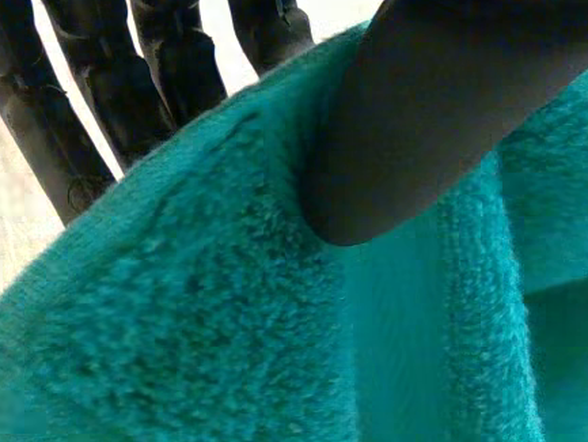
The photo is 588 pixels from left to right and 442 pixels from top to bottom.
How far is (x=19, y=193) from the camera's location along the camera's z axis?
583 mm

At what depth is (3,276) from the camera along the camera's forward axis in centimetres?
57.3

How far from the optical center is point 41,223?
1.975 ft

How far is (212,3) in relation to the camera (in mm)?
727
